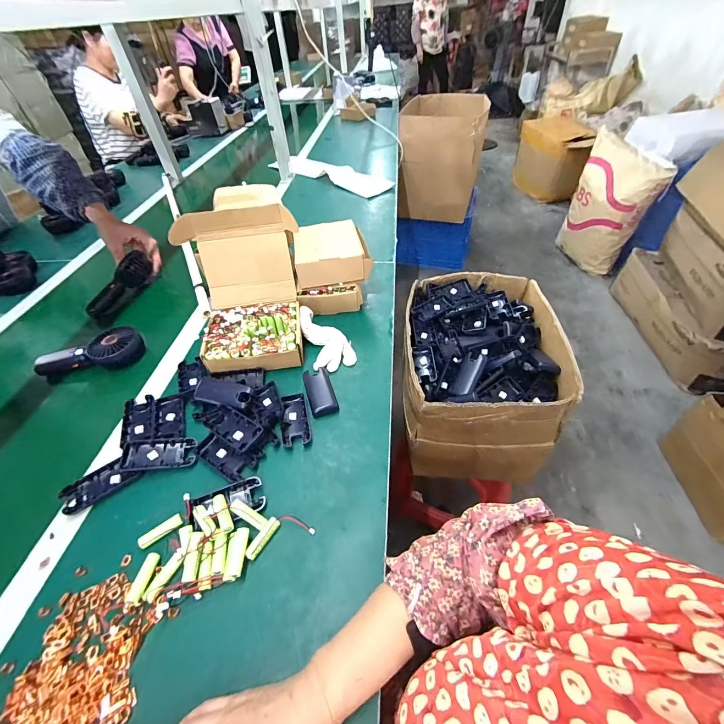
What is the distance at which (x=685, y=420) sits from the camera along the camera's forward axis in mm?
1091

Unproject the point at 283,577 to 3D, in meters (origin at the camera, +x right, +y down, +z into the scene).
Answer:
(-0.093, 0.256, 0.394)

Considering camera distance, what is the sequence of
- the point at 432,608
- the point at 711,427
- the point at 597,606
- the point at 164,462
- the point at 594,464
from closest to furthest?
the point at 597,606
the point at 432,608
the point at 164,462
the point at 711,427
the point at 594,464

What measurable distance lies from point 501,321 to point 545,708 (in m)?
0.61

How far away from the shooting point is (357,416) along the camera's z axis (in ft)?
1.77

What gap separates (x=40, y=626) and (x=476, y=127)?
1.93 meters

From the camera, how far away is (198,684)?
1.114 ft

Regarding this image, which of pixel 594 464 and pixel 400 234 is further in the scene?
pixel 400 234

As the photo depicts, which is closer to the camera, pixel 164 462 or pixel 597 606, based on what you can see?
pixel 597 606

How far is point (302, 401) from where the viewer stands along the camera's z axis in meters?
0.55

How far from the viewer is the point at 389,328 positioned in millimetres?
677

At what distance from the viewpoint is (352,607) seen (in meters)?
0.38

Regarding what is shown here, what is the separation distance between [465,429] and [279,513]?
1.132ft

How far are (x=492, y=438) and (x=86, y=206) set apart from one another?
1065mm

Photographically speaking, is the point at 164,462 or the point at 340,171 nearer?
the point at 164,462

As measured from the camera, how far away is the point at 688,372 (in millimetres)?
1286

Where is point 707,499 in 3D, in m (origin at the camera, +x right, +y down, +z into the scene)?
(1.062, 0.424, 1.022)

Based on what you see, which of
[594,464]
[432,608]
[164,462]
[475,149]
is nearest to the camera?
[432,608]

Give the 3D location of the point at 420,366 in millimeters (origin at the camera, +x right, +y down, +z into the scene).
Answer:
(114, 9, 648)

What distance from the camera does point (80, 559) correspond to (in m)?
0.42

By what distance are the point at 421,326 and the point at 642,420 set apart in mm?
1183

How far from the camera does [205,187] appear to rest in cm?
204.1

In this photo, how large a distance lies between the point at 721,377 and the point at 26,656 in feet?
6.41
